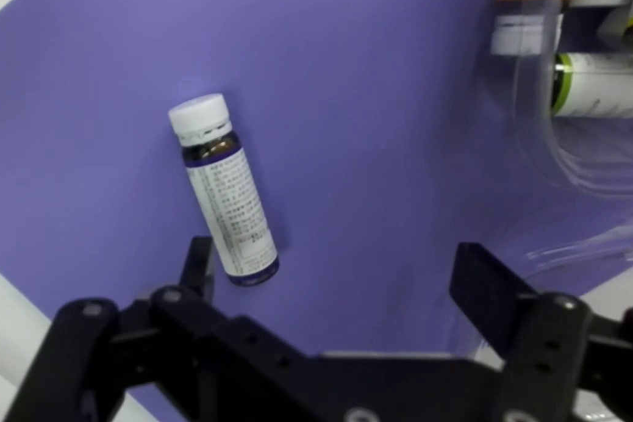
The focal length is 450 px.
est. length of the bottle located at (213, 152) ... 3.2 inches
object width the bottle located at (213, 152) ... 0.9 inches
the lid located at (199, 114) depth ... 6.5 inches
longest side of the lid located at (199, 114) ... 0.9 inches
